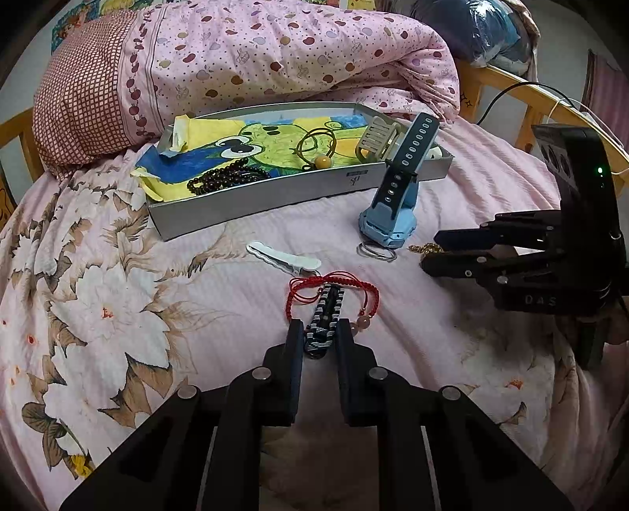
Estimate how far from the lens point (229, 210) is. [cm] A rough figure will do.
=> 19 cm
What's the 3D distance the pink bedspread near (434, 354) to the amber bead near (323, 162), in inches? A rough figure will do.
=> 8 in
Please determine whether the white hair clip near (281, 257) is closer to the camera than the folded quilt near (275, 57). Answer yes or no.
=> yes
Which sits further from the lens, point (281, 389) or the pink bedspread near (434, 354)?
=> the pink bedspread near (434, 354)
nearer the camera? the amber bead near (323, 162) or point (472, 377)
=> point (472, 377)
